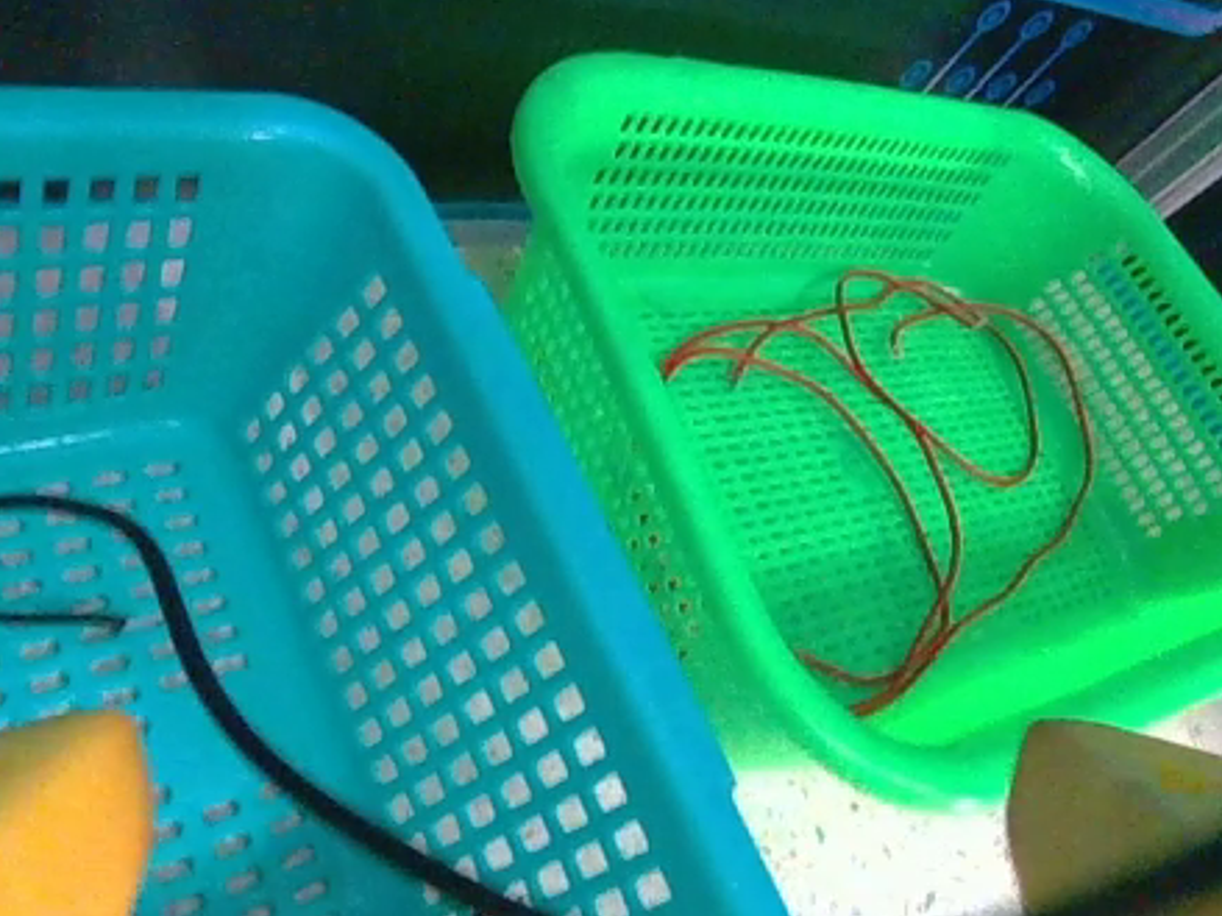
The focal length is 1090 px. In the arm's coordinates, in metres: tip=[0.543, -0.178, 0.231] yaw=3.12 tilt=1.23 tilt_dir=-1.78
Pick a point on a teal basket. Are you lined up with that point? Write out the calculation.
Teal basket: at (505, 522)
Where the gripper would land, going straight down: below the picture
Gap right in the picture ≈ 0.042 m
Gap up in the picture ≈ 0.107 m
Picture right, in the arm's axes = (cos(yaw), sin(yaw)) = (cos(3.12), sin(3.12)) = (-1.000, 0.022)
Picture up, in the arm's axes = (-sin(yaw), cos(yaw)) = (-0.022, -1.000)
Move = gap right × picture right + gap up × picture up = 0.042 × (-1.000, 0.022) + 0.107 × (-0.022, -1.000) = (-0.044, -0.106) m
Target = tip + move = (0.543, -0.178) + (-0.044, -0.106) = (0.499, -0.284) m
Length of the move = √((-0.044)² + (-0.106)²) = 0.115 m
Lined up (within 0.02 m)? 0.115 ≥ 0.02, so no
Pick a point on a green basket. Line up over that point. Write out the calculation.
Green basket: at (783, 176)
Where the gripper would land, going straight down: below the picture
Gap right in the picture ≈ 0.171 m
Gap up in the picture ≈ 0.333 m
Picture right, in the arm's axes = (cos(yaw), sin(yaw)) = (cos(3.12), sin(3.12)) = (-1.000, 0.022)
Picture up, in the arm's axes = (-sin(yaw), cos(yaw)) = (-0.022, -1.000)
Move = gap right × picture right + gap up × picture up = 0.171 × (-1.000, 0.022) + 0.333 × (-0.022, -1.000) = (-0.178, -0.329) m
Target = tip + move = (0.543, -0.178) + (-0.178, -0.329) = (0.365, -0.507) m
Length of the move = √((-0.178)² + (-0.329)²) = 0.374 m
Lined up before moving (within 0.02 m)? 0.374 ≥ 0.02, so no
